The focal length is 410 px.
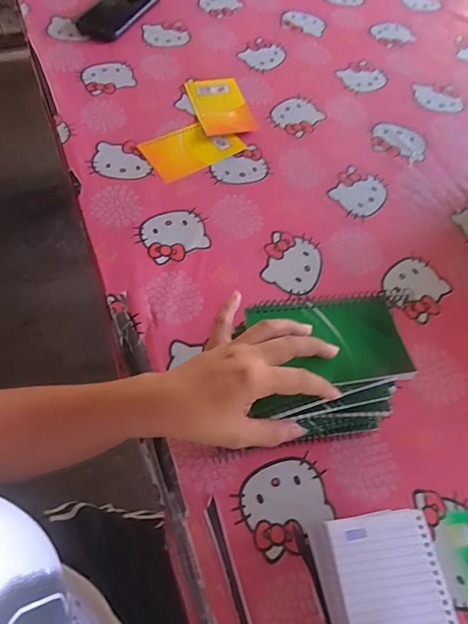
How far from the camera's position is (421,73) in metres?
0.713

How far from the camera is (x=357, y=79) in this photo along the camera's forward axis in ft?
2.284

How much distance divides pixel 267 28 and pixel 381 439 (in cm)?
69.9

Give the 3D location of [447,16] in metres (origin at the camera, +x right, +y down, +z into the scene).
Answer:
(0.398, -0.552, 0.816)

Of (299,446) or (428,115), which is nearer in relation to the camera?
(299,446)

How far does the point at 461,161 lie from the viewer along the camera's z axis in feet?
2.017

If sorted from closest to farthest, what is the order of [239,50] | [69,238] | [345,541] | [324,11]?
[345,541]
[239,50]
[324,11]
[69,238]

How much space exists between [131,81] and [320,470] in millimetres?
608

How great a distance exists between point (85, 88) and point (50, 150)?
3.189 ft

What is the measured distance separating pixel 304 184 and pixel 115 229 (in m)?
0.257

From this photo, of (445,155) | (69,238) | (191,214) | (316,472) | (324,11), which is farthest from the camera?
(69,238)

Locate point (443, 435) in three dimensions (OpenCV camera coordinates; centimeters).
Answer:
(20.7, 12.4, 41.2)

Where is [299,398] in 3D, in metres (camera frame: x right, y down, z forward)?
(0.052, 0.071, 0.332)

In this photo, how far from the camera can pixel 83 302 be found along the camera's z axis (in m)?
1.524

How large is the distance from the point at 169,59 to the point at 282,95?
0.200 meters

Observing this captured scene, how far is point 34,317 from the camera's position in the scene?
61.19 inches

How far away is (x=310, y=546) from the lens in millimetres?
345

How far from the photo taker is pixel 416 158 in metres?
0.610

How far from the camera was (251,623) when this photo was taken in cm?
31.2

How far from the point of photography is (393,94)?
0.683 metres

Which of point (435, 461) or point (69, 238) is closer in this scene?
point (435, 461)

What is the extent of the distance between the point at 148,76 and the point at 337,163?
0.321m

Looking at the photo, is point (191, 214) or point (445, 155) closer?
point (191, 214)
